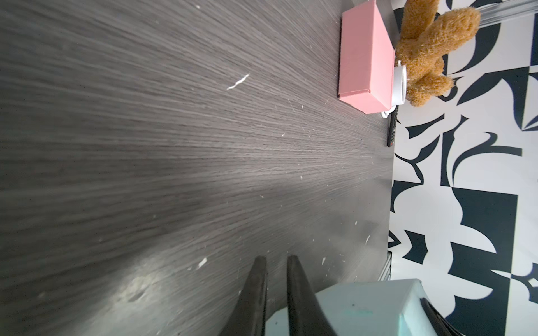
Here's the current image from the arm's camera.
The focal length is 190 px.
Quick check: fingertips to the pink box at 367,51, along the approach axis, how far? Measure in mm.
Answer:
209 mm more.
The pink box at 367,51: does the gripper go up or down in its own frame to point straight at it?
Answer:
Move the gripper up.
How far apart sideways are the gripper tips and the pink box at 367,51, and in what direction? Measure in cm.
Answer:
Something like 11.8 cm right.
